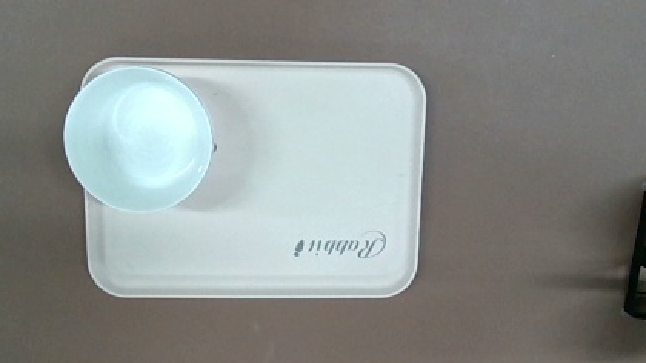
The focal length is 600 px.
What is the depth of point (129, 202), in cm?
50.0
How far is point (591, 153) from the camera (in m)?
0.56
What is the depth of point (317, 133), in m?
0.55
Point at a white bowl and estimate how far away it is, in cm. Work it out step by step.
Position in the image: (136, 128)
Edge pixels: (63, 139), (213, 139)
Size in the image = 213 - 63 = 150 px
Real size: about 11.9 cm
Depth = focal length * real size / size in the image = 600 * 11.9 / 150 = 47.6 cm
